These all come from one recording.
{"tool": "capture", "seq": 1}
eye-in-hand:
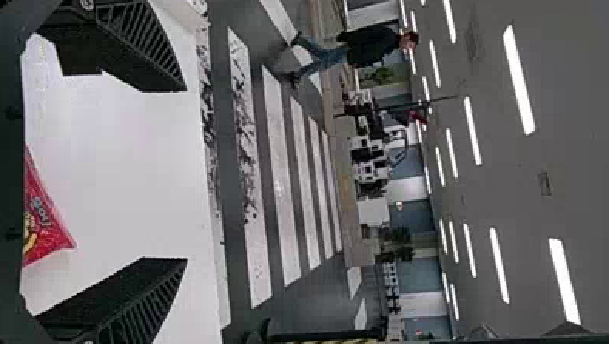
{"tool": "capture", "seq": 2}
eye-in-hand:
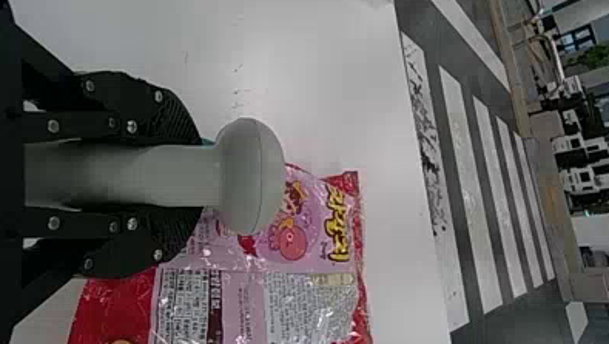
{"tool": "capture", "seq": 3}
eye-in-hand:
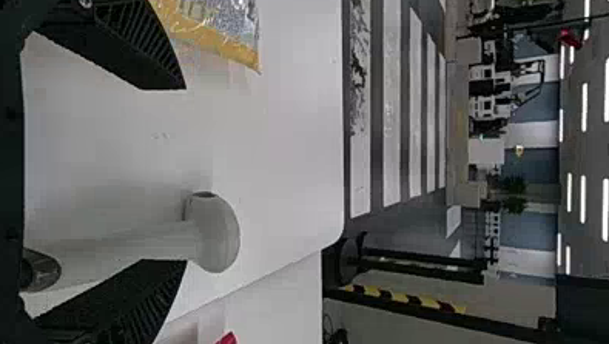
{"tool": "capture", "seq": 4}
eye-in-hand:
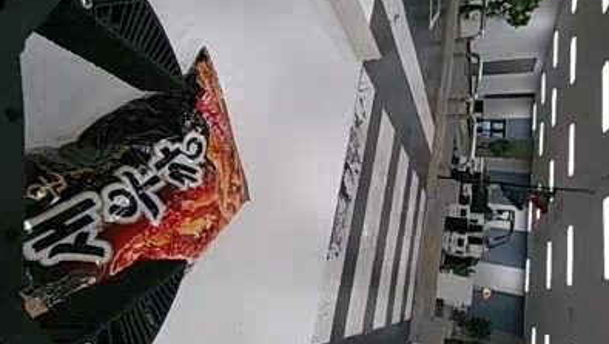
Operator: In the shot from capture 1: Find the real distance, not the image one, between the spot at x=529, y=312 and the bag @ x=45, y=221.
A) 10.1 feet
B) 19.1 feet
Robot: B) 19.1 feet
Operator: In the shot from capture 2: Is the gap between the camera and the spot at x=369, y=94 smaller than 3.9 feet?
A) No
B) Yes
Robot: B) Yes
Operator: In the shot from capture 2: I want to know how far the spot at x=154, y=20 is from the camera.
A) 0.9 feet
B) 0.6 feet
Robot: A) 0.9 feet
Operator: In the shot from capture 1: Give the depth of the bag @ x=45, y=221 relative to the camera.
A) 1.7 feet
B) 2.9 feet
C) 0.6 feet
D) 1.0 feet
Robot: D) 1.0 feet
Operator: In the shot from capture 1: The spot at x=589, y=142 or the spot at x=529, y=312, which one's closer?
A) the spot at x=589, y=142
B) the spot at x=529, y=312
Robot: A) the spot at x=589, y=142
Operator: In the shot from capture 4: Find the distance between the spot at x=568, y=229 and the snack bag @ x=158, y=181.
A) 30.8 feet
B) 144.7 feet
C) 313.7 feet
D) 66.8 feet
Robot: A) 30.8 feet
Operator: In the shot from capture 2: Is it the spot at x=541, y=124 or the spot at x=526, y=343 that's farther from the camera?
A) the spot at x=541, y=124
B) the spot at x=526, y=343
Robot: A) the spot at x=541, y=124
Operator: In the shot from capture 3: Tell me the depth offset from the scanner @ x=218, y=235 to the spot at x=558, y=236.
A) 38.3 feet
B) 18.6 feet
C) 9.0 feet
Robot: A) 38.3 feet
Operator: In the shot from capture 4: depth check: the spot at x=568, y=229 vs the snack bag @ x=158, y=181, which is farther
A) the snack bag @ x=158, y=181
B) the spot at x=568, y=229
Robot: B) the spot at x=568, y=229
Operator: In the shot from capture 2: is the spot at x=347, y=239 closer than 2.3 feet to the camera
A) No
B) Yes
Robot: B) Yes
